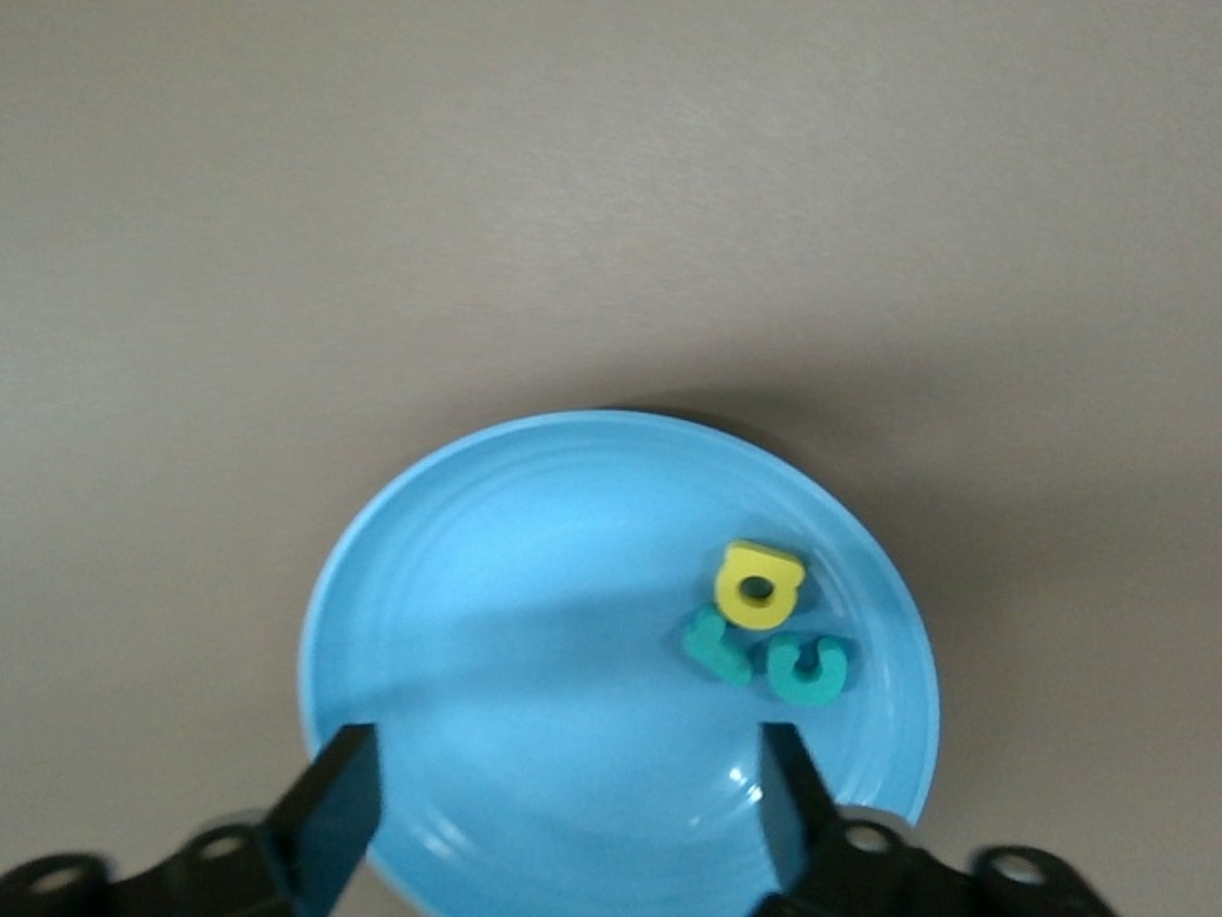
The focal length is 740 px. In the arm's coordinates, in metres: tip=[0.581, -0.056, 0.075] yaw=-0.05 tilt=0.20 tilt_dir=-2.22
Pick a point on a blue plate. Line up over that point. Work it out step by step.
Blue plate: at (503, 602)
Where the gripper would land: (613, 596)
Gap right in the picture ≈ -0.037 m
Gap up in the picture ≈ -0.003 m
Picture right, in the arm's axes = (cos(yaw), sin(yaw)) = (cos(-0.05), sin(-0.05)) = (0.999, -0.050)
Picture up, in the arm's axes = (-sin(yaw), cos(yaw)) = (0.050, 0.999)
Move = gap right × picture right + gap up × picture up = -0.037 × (0.999, -0.050) + (-0.003) × (0.050, 0.999) = (-0.037, -0.001) m
New position = tip + move = (0.581, -0.056) + (-0.037, -0.001) = (0.544, -0.057) m
Length of the move = √((-0.037)² + (-0.001)²) = 0.037 m
Already lined up (within 0.02 m)? 0.037 ≥ 0.02, so no
